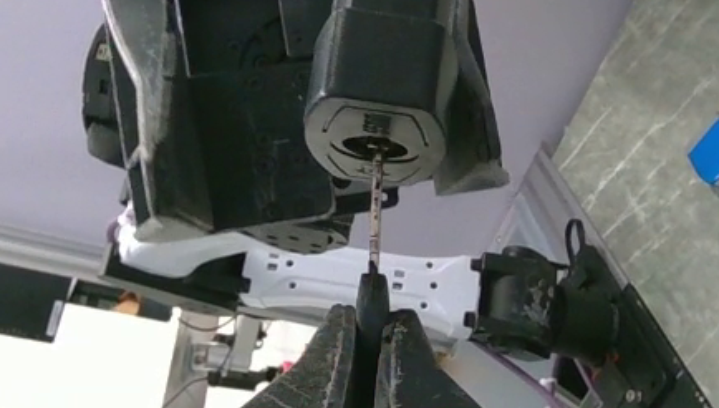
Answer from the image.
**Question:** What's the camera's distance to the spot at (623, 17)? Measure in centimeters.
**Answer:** 79

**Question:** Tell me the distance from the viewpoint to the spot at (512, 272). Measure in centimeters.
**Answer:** 59

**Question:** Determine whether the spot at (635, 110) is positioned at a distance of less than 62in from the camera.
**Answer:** Yes

